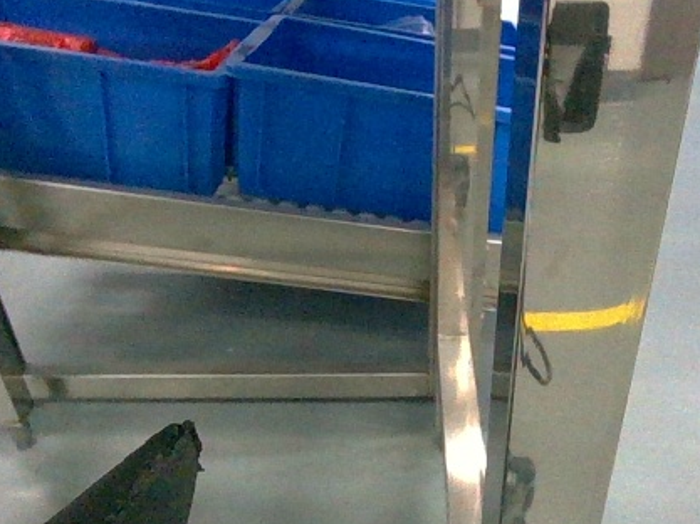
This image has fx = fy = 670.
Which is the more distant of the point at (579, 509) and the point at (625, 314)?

the point at (579, 509)

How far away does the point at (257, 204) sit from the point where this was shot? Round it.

89 centimetres

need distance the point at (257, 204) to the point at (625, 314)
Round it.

73 centimetres

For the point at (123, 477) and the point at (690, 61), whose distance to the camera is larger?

the point at (690, 61)

